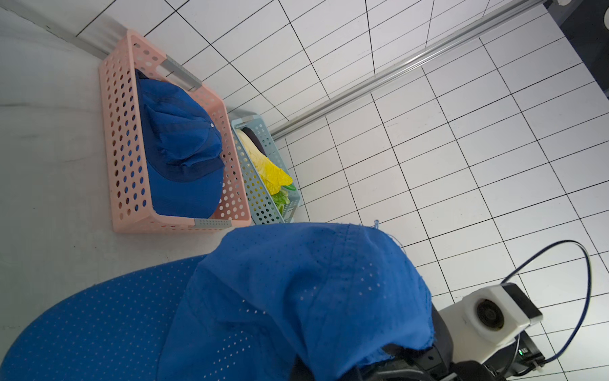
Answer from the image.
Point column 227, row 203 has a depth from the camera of 18.8 in.
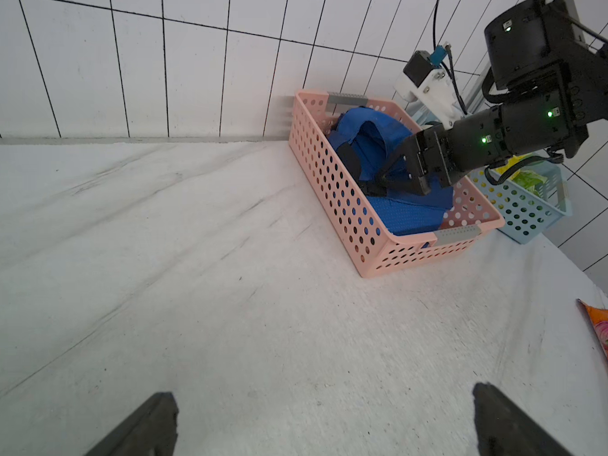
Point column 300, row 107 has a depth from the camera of 17.0 in.
